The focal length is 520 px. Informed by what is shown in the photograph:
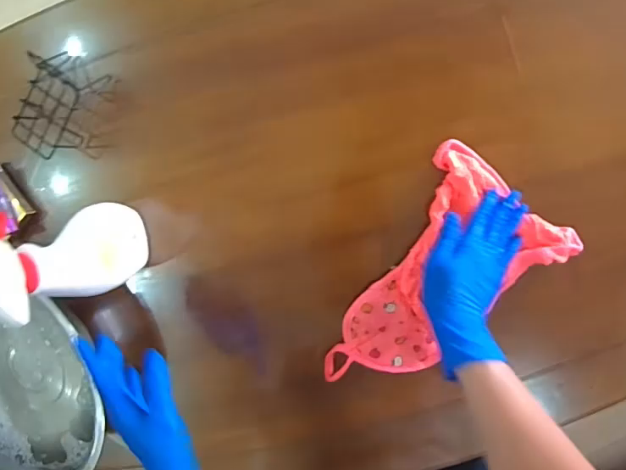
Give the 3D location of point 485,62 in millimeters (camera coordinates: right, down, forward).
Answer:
(189, -189, 534)

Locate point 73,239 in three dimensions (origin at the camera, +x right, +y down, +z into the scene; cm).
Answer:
(-21.5, 0.8, 43.4)

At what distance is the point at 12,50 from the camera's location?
0.557m

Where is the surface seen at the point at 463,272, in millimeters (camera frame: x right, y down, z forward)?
(145, 37, 493)

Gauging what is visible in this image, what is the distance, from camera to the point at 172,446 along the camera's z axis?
40.3 centimetres

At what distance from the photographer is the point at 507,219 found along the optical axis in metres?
0.530

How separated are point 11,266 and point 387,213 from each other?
0.392 meters

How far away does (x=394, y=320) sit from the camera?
0.558 m

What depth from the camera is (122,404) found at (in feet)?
1.325

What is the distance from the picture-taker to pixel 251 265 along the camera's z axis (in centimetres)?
60.0

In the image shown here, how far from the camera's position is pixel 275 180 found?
573 millimetres

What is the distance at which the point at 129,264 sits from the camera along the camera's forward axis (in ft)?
1.720

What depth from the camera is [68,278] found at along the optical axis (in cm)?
40.6
